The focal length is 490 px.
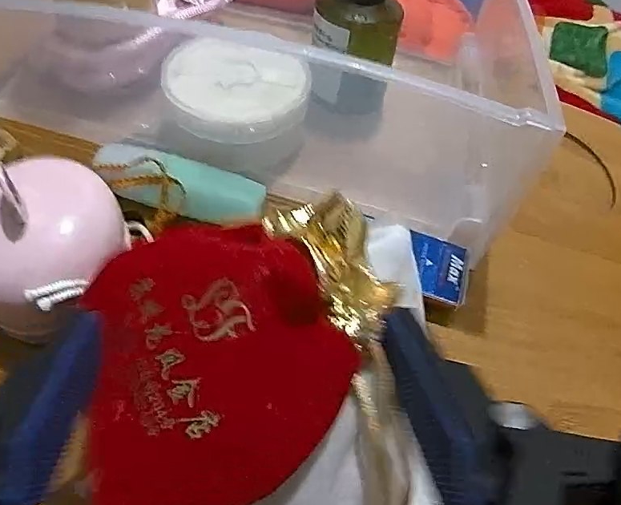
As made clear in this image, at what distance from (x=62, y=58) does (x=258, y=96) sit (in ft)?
0.269

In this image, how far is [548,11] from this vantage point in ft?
2.219

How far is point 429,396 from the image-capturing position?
0.278 feet

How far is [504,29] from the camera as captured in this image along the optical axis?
0.205 meters

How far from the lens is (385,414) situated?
0.336ft

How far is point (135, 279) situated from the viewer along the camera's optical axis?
111 millimetres

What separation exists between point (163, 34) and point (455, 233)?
0.130m

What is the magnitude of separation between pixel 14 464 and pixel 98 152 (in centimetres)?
15.3

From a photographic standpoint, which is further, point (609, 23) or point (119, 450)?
point (609, 23)

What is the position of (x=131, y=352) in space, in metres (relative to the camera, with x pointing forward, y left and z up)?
(0.100, 0.037, -0.022)

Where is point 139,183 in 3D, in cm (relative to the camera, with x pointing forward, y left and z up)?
(18.0, 6.5, 2.6)

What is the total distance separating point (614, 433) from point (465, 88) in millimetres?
199

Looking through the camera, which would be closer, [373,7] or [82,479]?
[82,479]

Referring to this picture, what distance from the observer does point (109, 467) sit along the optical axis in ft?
0.291

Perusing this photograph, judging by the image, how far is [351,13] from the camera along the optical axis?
0.634 ft

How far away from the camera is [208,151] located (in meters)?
0.190

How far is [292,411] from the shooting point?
92 millimetres

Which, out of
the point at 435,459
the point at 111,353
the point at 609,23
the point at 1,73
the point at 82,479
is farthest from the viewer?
the point at 609,23

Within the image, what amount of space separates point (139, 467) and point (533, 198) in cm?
21.5

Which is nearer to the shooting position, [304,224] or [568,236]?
[304,224]

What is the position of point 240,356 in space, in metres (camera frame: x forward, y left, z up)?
(0.095, 0.013, -0.020)

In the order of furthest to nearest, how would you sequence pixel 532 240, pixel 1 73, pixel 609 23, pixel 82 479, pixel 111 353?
pixel 609 23 > pixel 532 240 > pixel 1 73 > pixel 82 479 > pixel 111 353

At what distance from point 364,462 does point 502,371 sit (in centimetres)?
9.0
